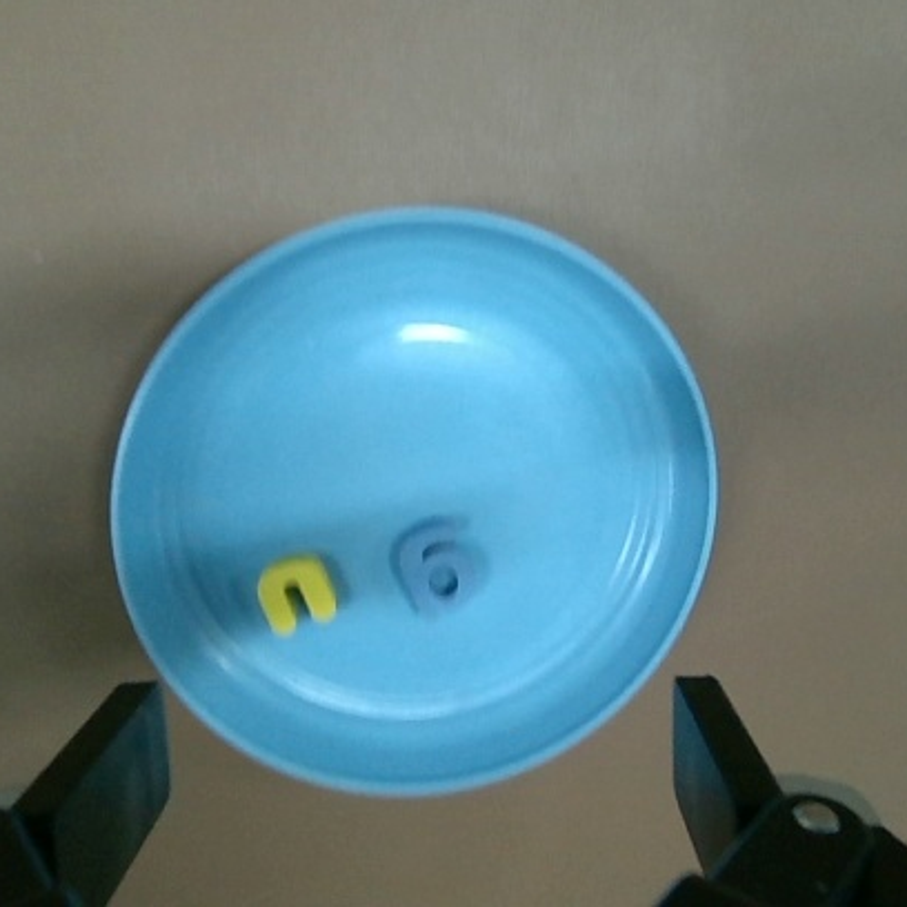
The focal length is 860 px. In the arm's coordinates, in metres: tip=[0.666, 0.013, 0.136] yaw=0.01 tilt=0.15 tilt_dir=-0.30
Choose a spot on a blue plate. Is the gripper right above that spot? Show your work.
Blue plate: pixel (421, 427)
Going straight down, the gripper lands at: (384, 488)
Error right in the image ~ 0.013 m
Error up in the image ~ 0.021 m
Image right, in the arm's axes = (cos(yaw), sin(yaw)) = (cos(0.01), sin(0.01)) = (1.000, 0.010)
Image up, in the arm's axes = (-sin(yaw), cos(yaw)) = (-0.010, 1.000)
Move = error right * image right + error up * image up = 0.013 * (1.000, 0.010) + 0.021 * (-0.010, 1.000) = (0.013, 0.021) m
New position = tip + move = (0.666, 0.013) + (0.013, 0.021) = (0.679, 0.034) m
Distance to move = sqrt(0.013**2 + 0.021**2) = 0.025 m
Lined up (within 0.02 m)? 0.025 >= 0.02, so no
